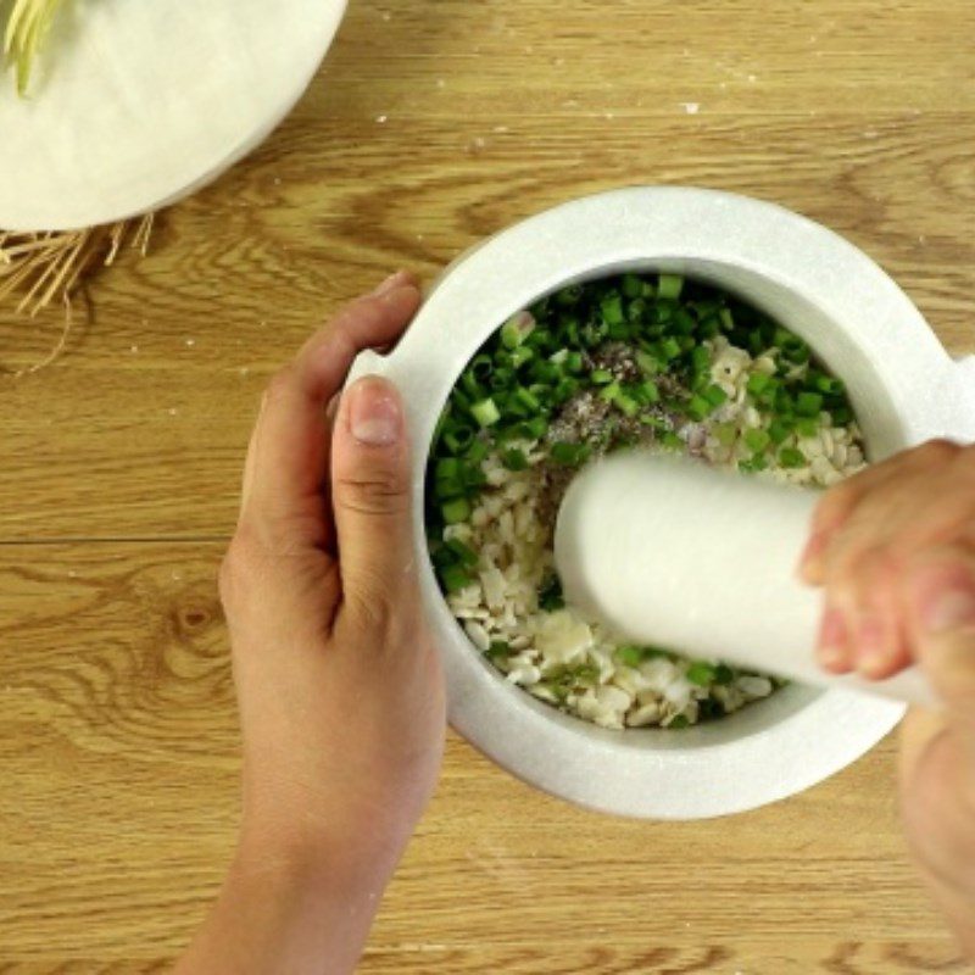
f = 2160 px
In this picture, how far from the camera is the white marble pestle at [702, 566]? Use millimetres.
526
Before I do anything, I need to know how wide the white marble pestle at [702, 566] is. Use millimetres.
46
